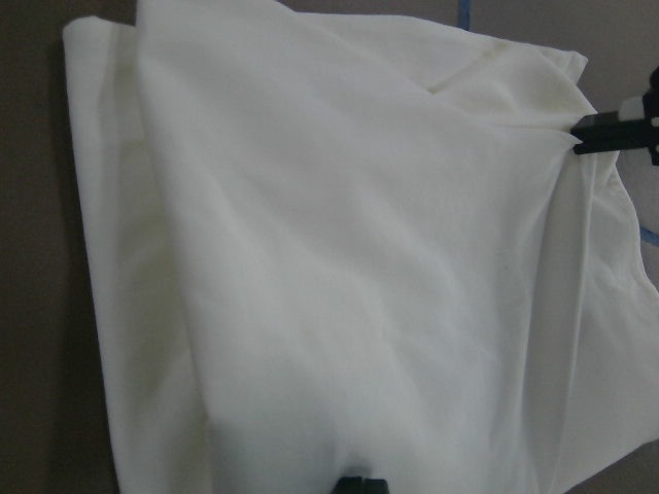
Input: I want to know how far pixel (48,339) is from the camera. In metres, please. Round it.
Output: About 0.16 metres.
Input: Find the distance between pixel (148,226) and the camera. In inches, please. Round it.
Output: Approximately 7 inches.
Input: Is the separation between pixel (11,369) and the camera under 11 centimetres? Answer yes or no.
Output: No.
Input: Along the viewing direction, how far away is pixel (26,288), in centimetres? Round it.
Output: Around 16 centimetres.
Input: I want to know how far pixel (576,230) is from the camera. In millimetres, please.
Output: 278 millimetres, roughly.
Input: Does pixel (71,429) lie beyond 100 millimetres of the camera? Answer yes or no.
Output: Yes.
